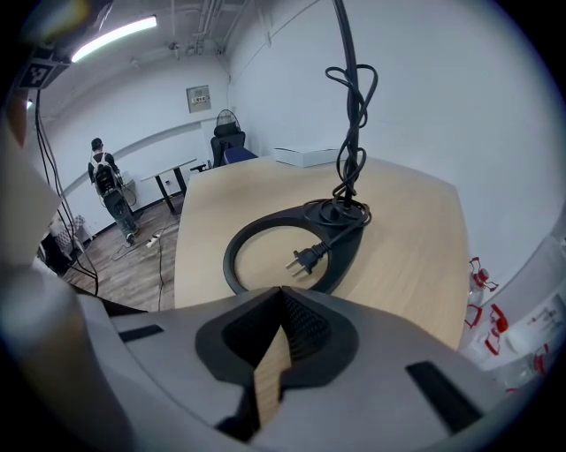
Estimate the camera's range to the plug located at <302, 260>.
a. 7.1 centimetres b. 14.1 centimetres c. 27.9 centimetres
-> b.
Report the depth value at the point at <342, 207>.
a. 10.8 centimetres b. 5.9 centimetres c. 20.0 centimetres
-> c.
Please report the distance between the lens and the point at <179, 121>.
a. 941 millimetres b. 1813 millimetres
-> b.
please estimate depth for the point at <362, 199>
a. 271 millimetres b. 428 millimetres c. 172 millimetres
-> a.
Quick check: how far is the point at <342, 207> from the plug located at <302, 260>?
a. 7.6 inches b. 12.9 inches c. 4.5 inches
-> c.
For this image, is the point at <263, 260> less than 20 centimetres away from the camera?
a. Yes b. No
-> a.
